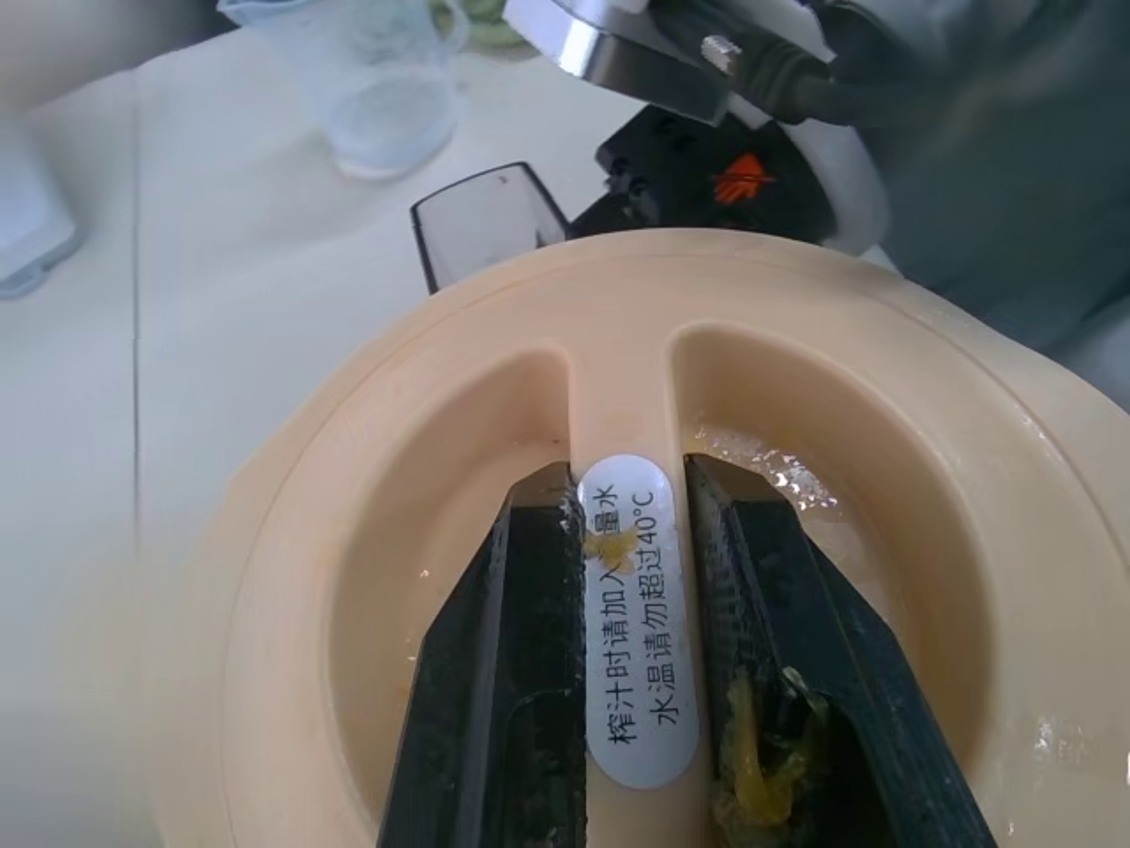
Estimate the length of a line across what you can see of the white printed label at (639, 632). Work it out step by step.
Actual size ≈ 4.1 cm
Endpoints: (633, 456), (645, 788)
Size in pixels = sqrt((645 - 633)^2 + (788 - 456)^2) = 332 px
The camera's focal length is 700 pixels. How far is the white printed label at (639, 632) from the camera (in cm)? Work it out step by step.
Distance = focal length * actual size / size in pixels = 700 * 4.1 / 332 = 8.6 cm
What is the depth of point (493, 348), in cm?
11.7
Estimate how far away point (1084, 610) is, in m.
0.083
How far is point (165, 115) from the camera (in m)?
0.440
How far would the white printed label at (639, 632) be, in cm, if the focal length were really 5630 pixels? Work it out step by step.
Distance = focal length * actual size / size in pixels = 5630 * 4.1 / 332 = 69.5 cm
